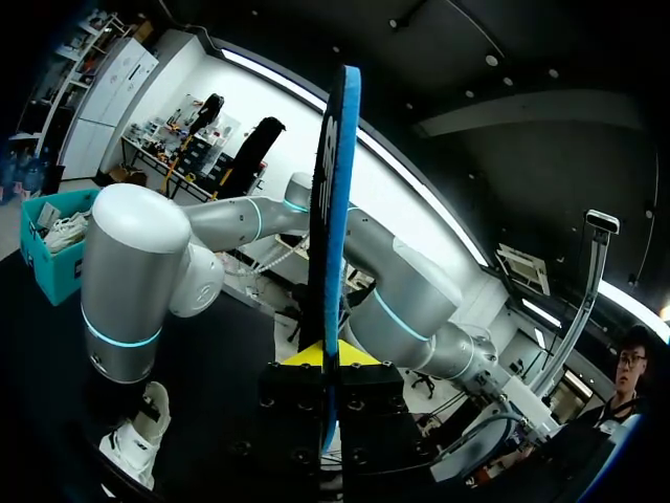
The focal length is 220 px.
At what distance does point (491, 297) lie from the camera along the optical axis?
406.6 centimetres

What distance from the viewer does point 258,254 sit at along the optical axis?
3.094m

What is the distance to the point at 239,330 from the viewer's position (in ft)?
2.438

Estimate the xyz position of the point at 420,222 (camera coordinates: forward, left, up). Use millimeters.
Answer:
(3544, -1494, 588)

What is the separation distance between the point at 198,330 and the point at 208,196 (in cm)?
223.3

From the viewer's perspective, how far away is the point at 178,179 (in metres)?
2.522

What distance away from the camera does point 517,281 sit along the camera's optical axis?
310.5cm

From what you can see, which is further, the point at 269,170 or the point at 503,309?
the point at 503,309

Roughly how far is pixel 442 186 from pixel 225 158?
3.110m

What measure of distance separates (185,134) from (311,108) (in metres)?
1.892

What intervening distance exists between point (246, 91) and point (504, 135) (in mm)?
3510

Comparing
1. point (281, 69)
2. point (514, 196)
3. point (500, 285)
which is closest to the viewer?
point (281, 69)

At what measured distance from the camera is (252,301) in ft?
3.266

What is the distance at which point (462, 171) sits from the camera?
3.004 metres

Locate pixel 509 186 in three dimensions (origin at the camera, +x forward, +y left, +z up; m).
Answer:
(2.390, -2.630, 1.060)

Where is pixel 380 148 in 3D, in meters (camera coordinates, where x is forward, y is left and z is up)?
(2.739, -0.657, 1.498)

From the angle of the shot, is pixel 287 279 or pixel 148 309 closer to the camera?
pixel 148 309

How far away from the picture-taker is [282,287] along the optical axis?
3312mm

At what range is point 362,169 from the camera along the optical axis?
3108 millimetres

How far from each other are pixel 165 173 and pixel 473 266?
19.466ft

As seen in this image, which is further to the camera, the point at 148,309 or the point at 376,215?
the point at 376,215

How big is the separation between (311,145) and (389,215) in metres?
1.614

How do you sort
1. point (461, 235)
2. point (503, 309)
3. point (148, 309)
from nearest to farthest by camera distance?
point (148, 309)
point (461, 235)
point (503, 309)
